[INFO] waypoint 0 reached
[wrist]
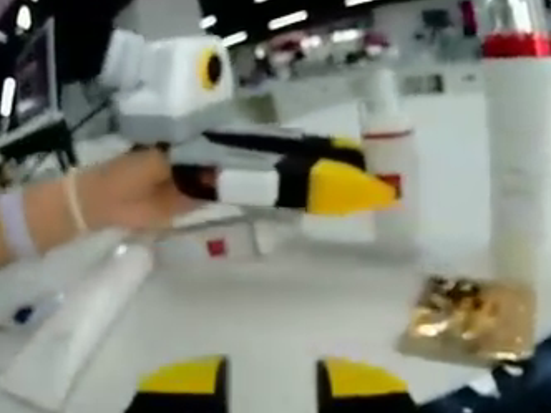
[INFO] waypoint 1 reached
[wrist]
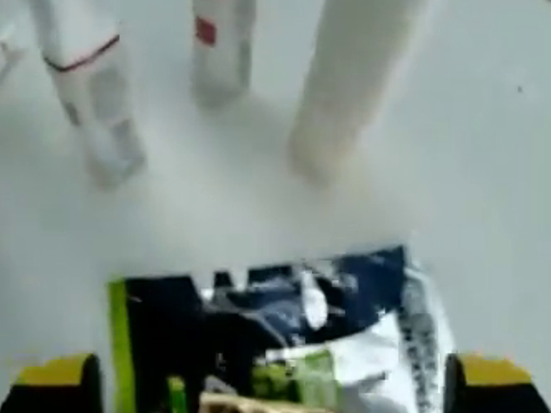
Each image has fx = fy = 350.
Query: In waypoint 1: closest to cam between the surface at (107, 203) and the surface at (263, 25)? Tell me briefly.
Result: the surface at (107, 203)
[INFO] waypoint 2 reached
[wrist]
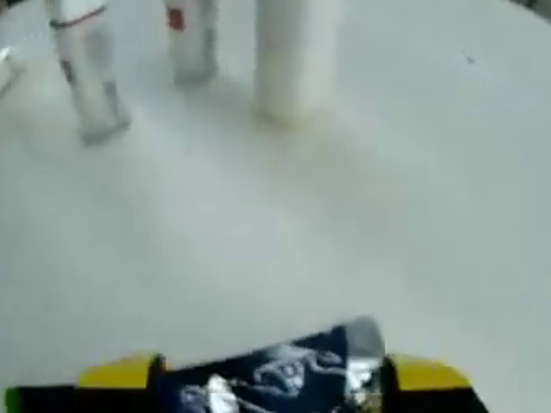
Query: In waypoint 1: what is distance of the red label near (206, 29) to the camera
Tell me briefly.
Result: Roughly 6.5 inches from the viewpoint.
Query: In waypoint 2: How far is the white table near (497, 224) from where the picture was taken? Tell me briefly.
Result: I'd say 6.9 inches.
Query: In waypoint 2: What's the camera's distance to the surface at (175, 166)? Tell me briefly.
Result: Roughly 7.5 inches.
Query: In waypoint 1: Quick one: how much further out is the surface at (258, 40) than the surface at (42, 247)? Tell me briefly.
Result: Depth difference is 3.7 inches.
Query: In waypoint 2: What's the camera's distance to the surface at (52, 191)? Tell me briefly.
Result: The camera is 6.9 inches from the surface at (52, 191).
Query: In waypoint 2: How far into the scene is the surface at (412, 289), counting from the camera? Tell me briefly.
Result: Depth: 5.9 inches.
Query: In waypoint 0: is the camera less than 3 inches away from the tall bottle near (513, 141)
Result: no
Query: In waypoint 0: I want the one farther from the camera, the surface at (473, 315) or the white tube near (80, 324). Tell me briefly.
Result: The white tube near (80, 324) sits farther back.
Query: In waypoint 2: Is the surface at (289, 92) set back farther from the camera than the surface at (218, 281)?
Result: yes
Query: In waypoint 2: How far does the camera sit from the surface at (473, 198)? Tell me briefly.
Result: I'd estimate 7.4 inches.
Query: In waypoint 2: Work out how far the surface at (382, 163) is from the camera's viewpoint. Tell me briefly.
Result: 7.8 inches.
